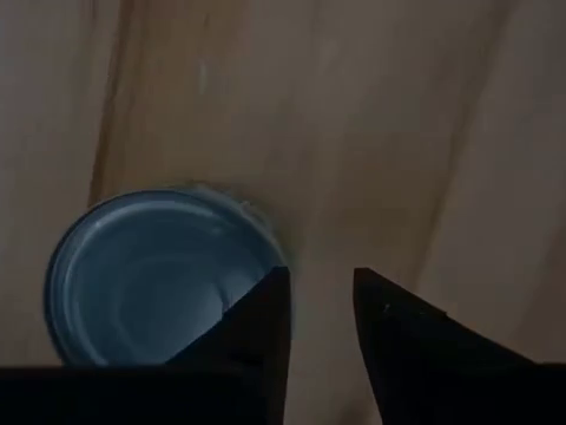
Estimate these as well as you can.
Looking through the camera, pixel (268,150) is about 15.6 centimetres away.
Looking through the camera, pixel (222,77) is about 15.0 centimetres away.
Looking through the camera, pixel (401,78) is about 14.8 centimetres away.
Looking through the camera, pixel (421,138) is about 15.3 centimetres away.
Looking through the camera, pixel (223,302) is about 14.4 centimetres away.
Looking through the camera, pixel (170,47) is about 14.8 centimetres away.
